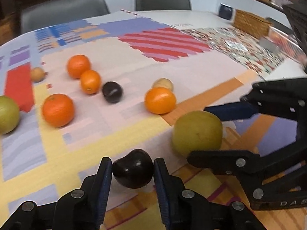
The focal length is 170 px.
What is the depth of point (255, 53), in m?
0.39
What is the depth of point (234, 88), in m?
0.25
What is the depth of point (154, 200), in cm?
13.4
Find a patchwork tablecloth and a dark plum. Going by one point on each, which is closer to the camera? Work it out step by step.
Patchwork tablecloth: pixel (79, 141), depth ≈ 17.4 cm
Dark plum: pixel (133, 168), depth ≈ 11.4 cm
Depths: 11.4 < 17.4
Closer to the camera: dark plum
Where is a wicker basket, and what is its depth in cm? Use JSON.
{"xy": [251, 21], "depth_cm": 52.1}
